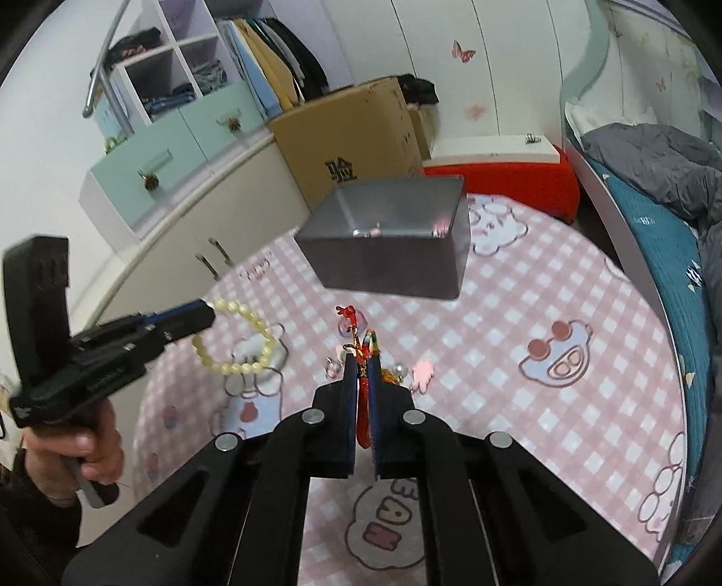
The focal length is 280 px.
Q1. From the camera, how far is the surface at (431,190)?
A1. 10.0 inches.

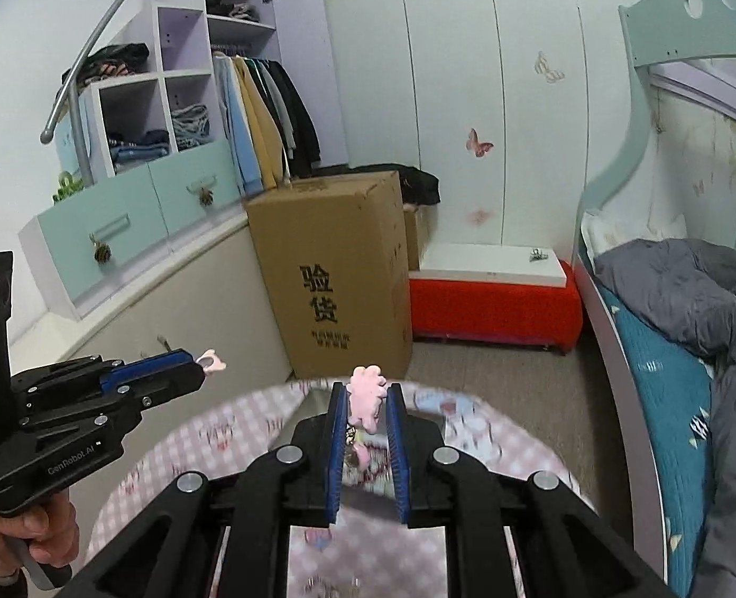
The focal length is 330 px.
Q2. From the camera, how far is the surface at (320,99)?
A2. 51.0 inches.

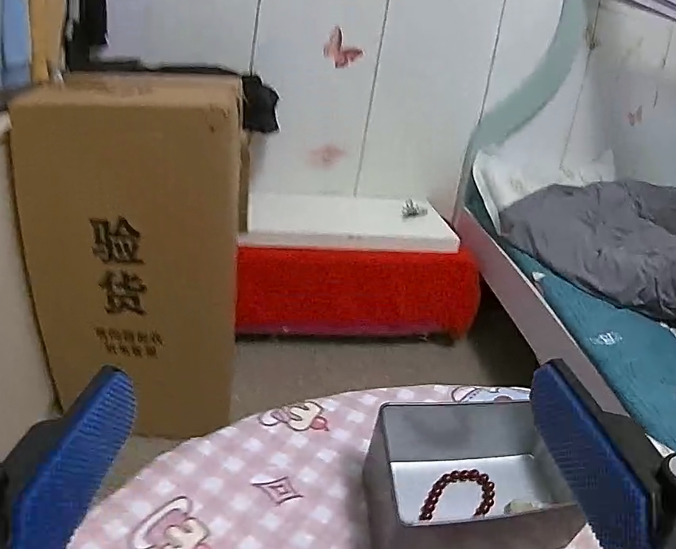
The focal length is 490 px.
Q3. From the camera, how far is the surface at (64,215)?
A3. 32.9 inches.

